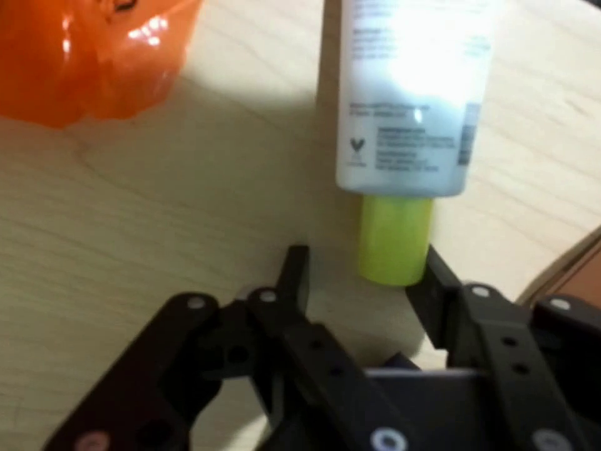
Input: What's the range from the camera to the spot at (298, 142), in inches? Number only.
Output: 6.0
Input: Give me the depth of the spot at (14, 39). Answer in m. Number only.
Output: 0.117
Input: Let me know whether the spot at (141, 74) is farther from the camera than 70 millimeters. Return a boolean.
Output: True
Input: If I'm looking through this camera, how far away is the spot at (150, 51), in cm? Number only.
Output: 12.6
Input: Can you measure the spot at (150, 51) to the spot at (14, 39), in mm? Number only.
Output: 35
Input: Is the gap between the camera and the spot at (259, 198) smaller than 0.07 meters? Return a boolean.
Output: False
